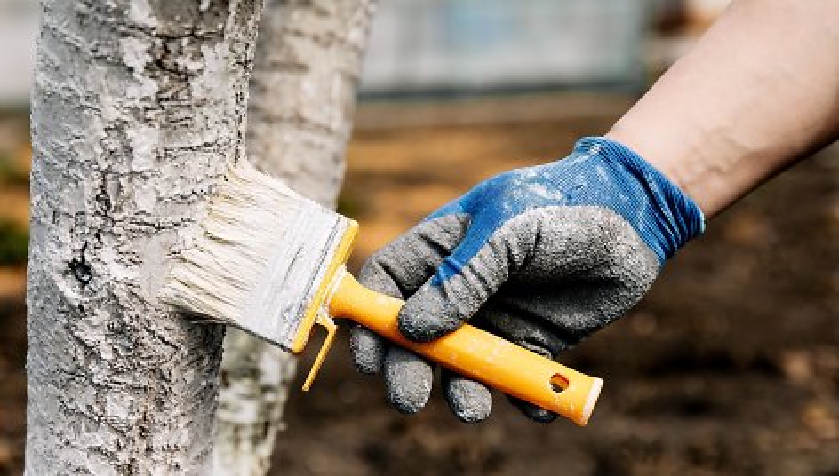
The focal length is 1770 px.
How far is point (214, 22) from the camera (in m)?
0.865
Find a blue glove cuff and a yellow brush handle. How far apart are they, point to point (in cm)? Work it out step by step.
Blue glove cuff: pixel (651, 185), depth ~ 102.8 cm
Yellow brush handle: pixel (479, 356), depth ~ 97.0 cm
Offset across the image ~ 14.0 cm
Depth offset = 102.8 - 97.0 = 5.8 cm
Total distance = sqrt(offset across the image**2 + depth offset**2) = sqrt(14.0**2 + 5.8**2) = 15.2 cm
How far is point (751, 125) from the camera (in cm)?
105.5
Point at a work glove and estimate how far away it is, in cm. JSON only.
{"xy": [525, 265], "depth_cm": 100.1}
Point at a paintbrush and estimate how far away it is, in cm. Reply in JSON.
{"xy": [310, 288], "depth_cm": 92.8}
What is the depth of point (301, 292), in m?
0.925
